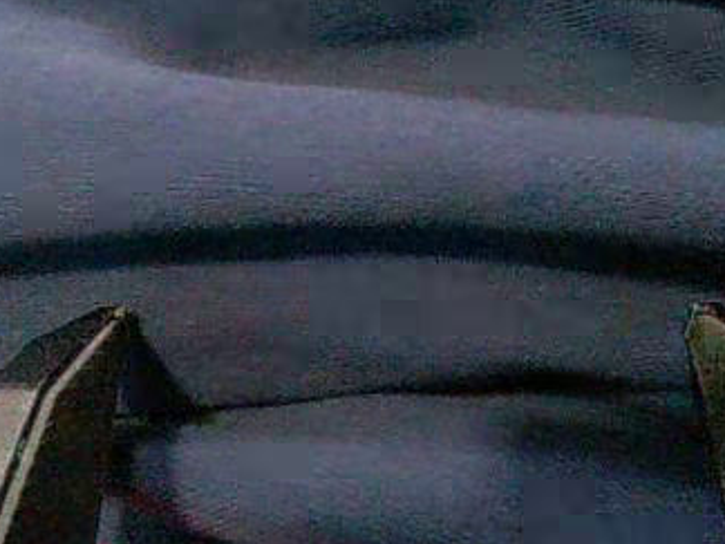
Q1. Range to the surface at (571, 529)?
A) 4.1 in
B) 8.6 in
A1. A

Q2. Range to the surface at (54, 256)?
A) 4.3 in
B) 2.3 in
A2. A

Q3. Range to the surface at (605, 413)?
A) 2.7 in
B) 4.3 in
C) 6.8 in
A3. B

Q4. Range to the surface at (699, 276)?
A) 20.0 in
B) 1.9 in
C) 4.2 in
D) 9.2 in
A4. C

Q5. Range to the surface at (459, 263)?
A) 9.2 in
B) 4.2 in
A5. B

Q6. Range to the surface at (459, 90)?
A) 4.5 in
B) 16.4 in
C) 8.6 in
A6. A

